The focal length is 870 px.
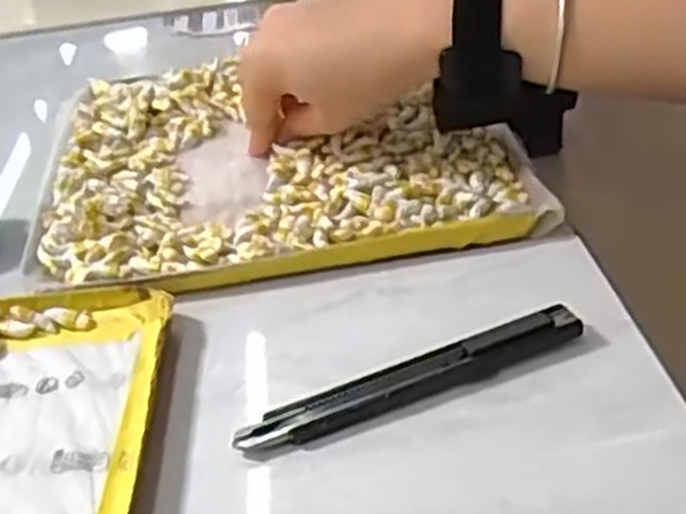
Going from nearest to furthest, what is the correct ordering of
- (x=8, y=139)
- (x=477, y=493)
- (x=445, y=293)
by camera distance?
(x=477, y=493)
(x=445, y=293)
(x=8, y=139)

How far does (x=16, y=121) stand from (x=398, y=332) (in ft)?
1.220

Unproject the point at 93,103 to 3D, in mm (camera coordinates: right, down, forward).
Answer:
(-152, -93, 525)

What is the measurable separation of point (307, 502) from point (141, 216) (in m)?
0.202

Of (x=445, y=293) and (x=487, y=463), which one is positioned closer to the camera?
(x=487, y=463)

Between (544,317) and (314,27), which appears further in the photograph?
(314,27)

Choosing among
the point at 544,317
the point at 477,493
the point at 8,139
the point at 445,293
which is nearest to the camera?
the point at 477,493

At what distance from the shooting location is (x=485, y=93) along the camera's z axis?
15.56 inches

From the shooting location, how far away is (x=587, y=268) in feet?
1.209

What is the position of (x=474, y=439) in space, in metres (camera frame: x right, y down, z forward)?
(0.045, 0.062, 0.296)

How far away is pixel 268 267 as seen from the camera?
37.8 centimetres

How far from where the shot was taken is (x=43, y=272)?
391 millimetres

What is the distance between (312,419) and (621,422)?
4.12 inches

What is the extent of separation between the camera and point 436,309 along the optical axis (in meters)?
0.353

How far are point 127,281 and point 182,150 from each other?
140 millimetres

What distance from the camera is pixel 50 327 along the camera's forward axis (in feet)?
1.185

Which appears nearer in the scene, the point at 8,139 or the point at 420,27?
the point at 420,27

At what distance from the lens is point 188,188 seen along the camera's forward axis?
45.3 centimetres

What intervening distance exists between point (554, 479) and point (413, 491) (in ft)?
0.148

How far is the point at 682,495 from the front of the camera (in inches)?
10.68

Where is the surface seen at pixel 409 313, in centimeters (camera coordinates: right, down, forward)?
(2.7, 2.3, 35.2)

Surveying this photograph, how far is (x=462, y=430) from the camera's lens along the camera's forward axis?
29.9 centimetres

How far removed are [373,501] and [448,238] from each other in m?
0.141
